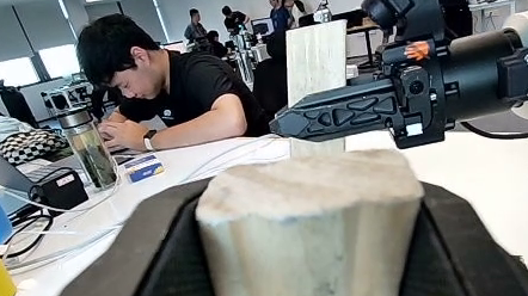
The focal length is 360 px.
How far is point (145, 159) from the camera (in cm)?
86.9
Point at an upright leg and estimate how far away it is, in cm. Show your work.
Location: (313, 265)
Edge pixels: (214, 285), (399, 285)
Span in pixels = 399 − 214 = 185 px
True span ≈ 4.0 cm
Distance from the camera = focal length × true span / span in pixels = 360 × 4.0 / 185 = 7.8 cm
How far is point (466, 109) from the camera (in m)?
0.194
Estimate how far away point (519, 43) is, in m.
0.186
